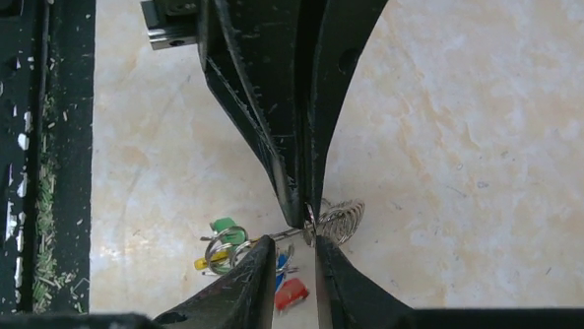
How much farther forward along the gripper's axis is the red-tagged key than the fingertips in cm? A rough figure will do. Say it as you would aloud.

Five centimetres.

